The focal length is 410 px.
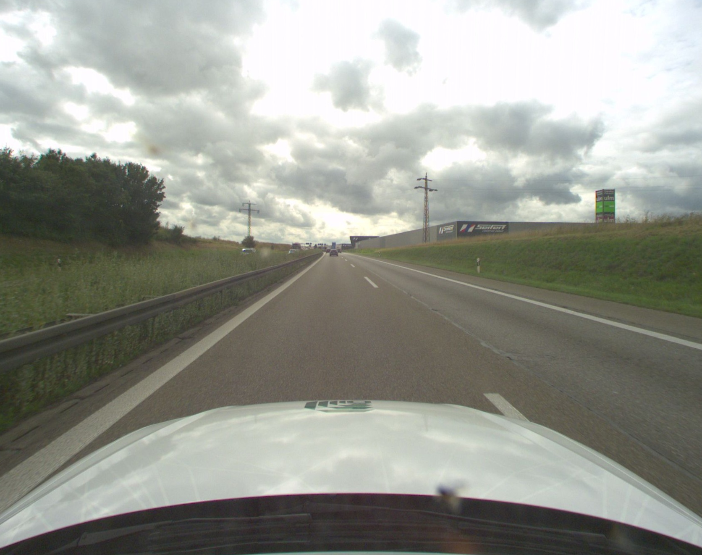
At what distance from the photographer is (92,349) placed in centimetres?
500

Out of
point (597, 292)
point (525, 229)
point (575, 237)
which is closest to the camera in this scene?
point (597, 292)

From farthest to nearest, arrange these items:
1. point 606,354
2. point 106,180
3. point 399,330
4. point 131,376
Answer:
point 106,180, point 399,330, point 606,354, point 131,376

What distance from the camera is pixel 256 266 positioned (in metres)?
16.6

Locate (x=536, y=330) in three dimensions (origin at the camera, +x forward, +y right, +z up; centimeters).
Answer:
(768, 335, -92)

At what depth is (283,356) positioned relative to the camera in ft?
19.3

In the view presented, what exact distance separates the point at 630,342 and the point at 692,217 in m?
13.9

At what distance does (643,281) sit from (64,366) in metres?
16.4

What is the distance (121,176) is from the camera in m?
39.3

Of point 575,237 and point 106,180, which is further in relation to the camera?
point 106,180

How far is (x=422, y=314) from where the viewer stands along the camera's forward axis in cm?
940

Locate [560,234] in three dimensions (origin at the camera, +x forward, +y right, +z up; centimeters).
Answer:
(2592, 1296, 273)

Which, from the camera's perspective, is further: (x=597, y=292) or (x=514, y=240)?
(x=514, y=240)

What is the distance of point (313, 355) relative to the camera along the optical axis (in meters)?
5.99

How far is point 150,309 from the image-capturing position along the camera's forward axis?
6479 mm

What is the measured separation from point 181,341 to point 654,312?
33.8 feet

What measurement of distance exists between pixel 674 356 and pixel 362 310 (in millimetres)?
5895

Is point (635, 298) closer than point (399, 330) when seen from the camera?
No

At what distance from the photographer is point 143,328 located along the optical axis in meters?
6.32

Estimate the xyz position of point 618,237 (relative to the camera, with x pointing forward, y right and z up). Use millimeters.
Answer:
(18490, 11750, 1784)

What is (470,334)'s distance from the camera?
7353mm

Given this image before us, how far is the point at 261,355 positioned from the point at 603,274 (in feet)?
52.4

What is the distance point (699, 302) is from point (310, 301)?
34.1ft
